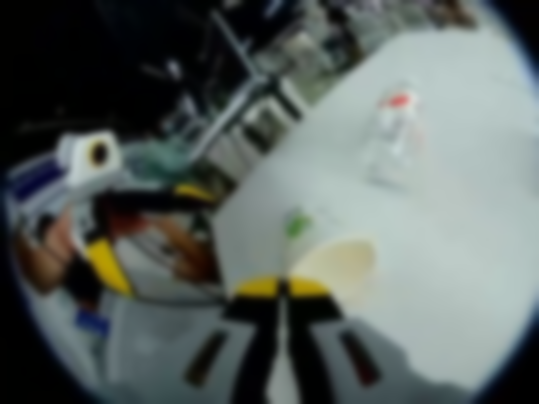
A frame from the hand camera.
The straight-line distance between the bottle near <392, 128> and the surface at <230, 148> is 1593 millimetres.
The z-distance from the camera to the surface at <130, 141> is 2906 millimetres.
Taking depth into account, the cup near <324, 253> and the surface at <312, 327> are 54 millimetres apart.
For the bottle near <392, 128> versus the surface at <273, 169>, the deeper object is the surface at <273, 169>.
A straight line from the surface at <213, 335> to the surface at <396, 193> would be 185 millimetres long.
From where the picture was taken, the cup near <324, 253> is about 103 millimetres away.
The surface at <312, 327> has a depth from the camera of 53 millimetres.
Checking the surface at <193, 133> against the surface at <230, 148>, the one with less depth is the surface at <230, 148>.
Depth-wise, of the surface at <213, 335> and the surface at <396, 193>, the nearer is the surface at <213, 335>.
